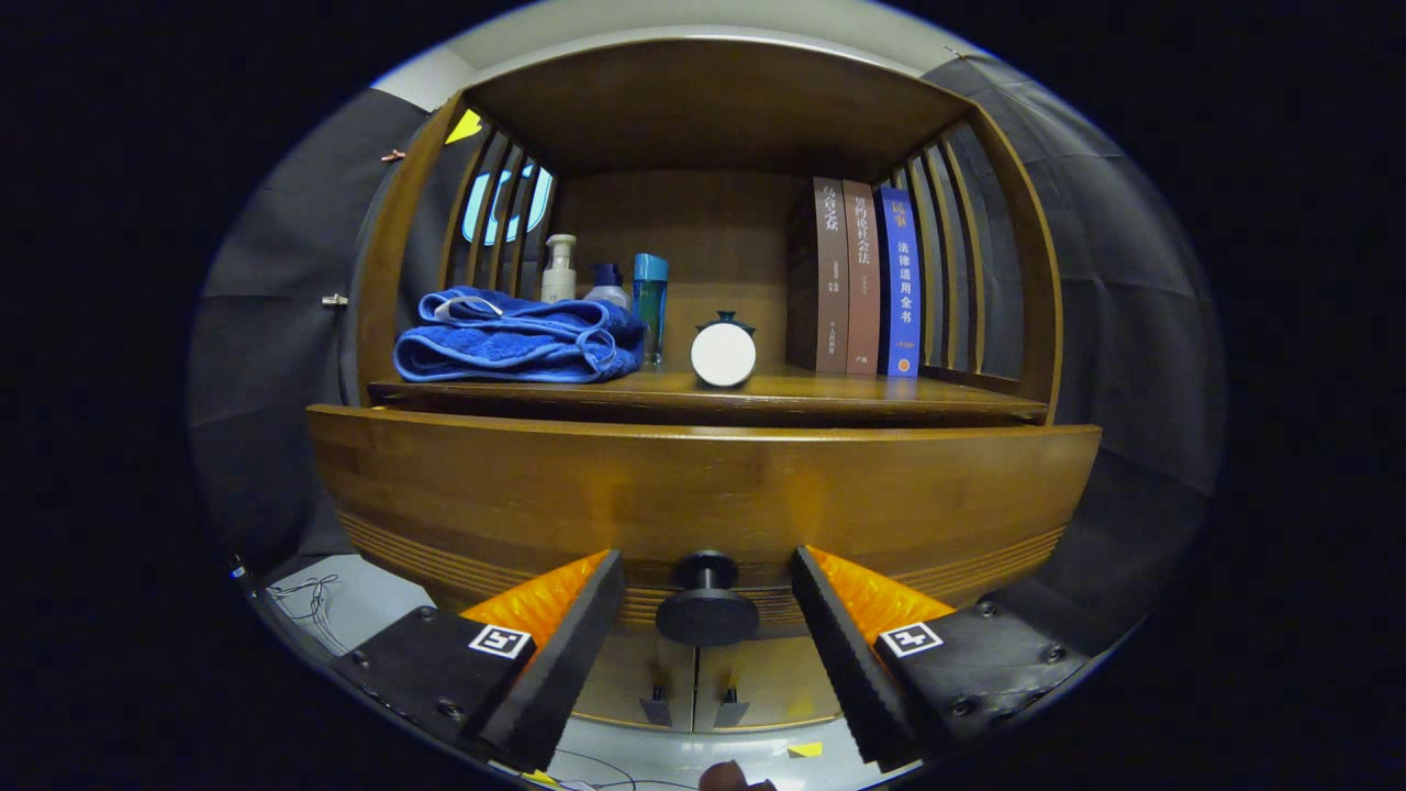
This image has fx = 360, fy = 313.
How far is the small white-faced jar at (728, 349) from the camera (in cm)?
20.7
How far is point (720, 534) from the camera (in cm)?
14.2
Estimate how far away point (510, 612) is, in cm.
8.3
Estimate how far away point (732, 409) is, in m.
0.184
